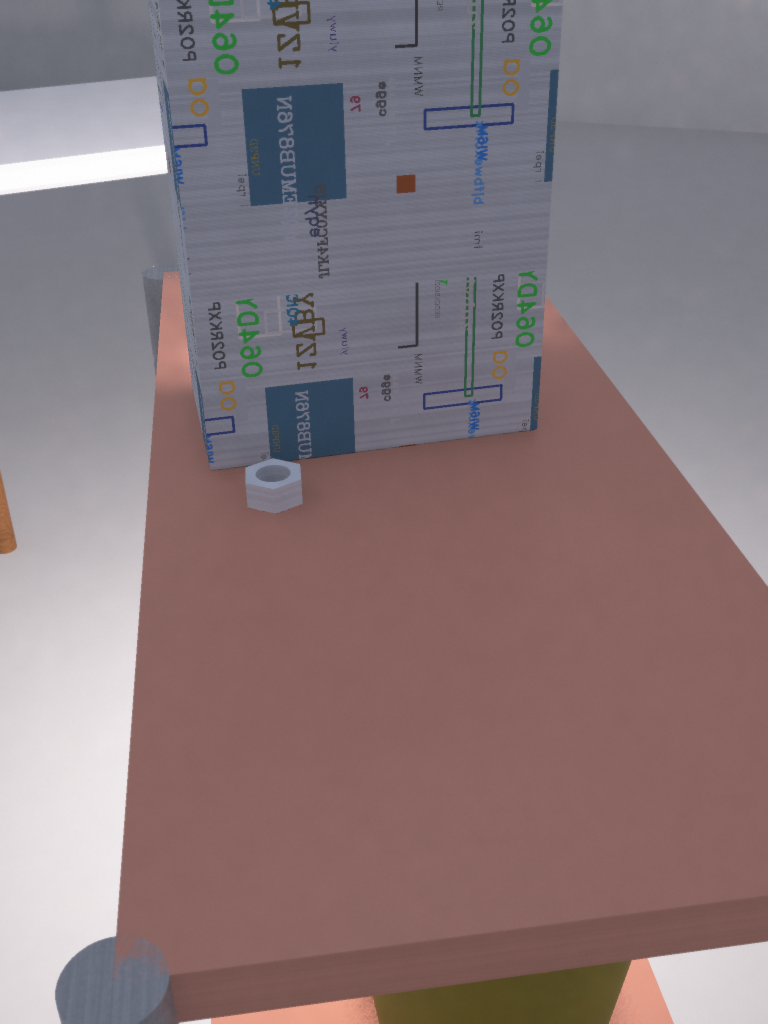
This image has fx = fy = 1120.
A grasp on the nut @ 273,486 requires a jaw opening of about 1.6cm.
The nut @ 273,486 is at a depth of 32.0cm.
